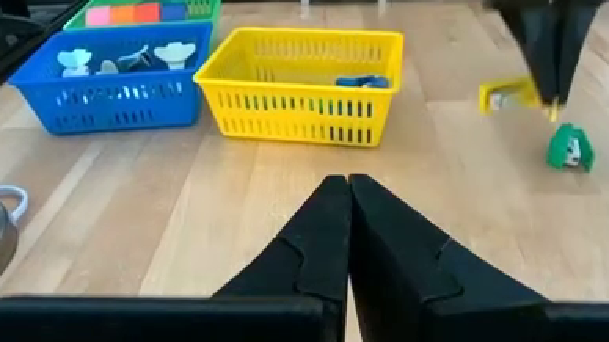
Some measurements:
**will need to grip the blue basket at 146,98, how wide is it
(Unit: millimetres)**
138 millimetres

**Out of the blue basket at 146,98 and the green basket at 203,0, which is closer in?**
the blue basket

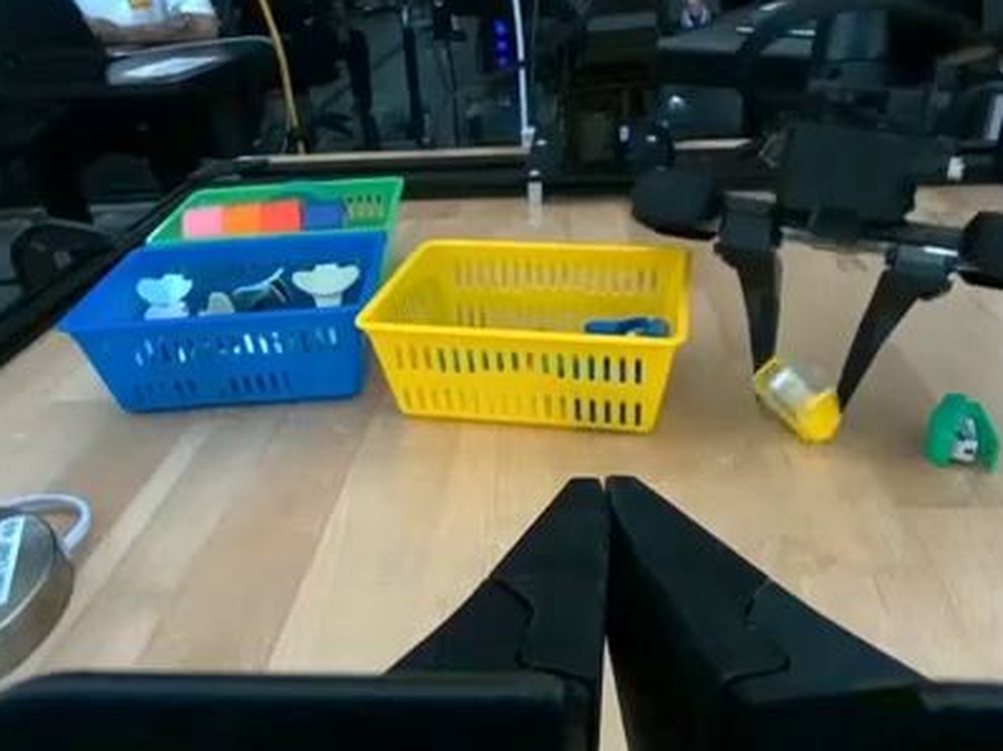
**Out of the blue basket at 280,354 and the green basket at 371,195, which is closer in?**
the blue basket

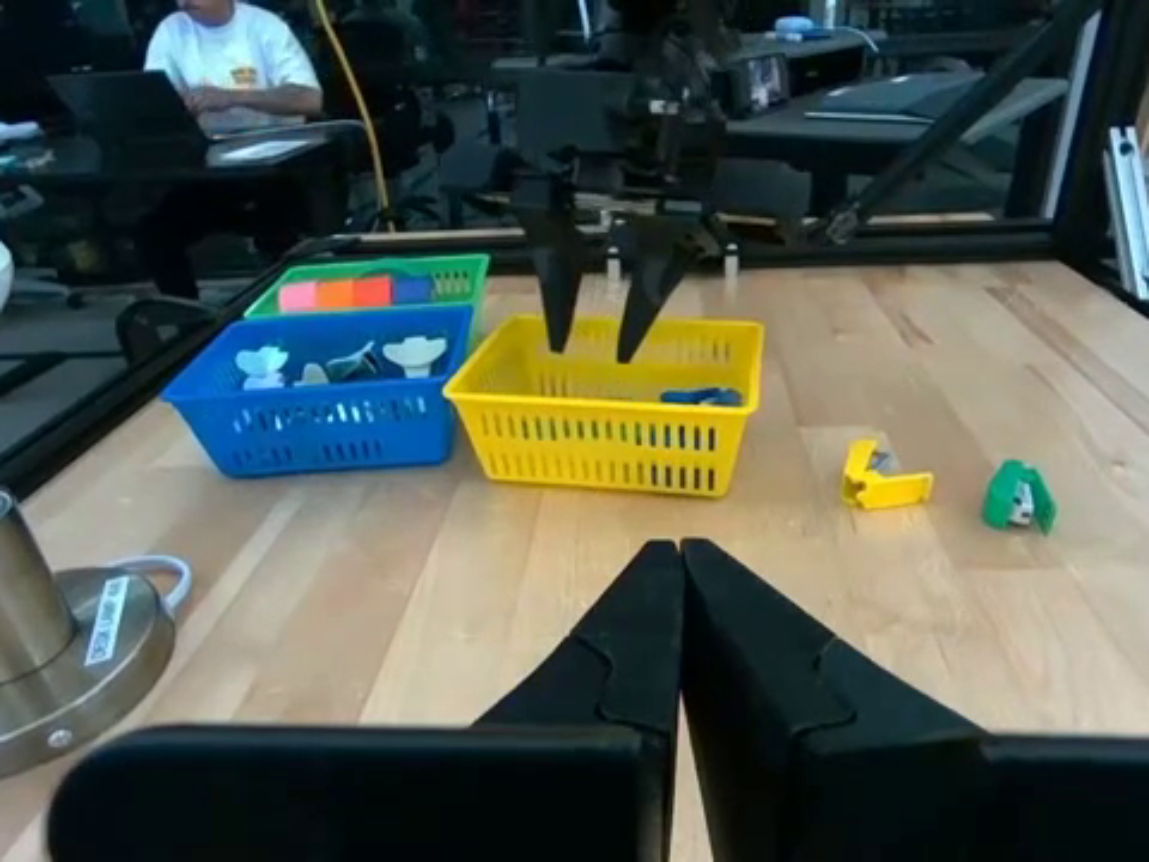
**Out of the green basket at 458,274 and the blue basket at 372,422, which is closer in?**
the blue basket

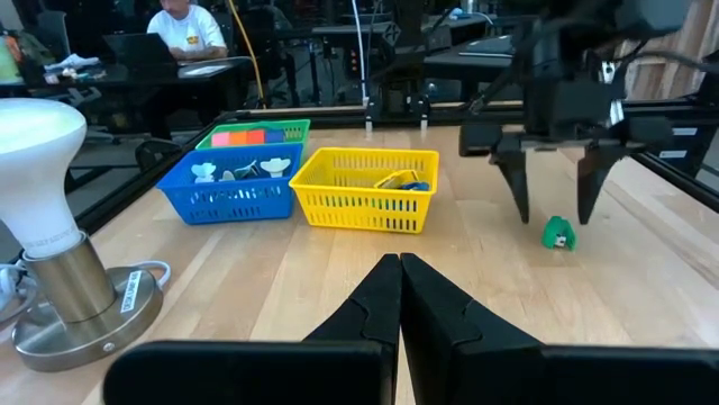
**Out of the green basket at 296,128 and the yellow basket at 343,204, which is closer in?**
the yellow basket

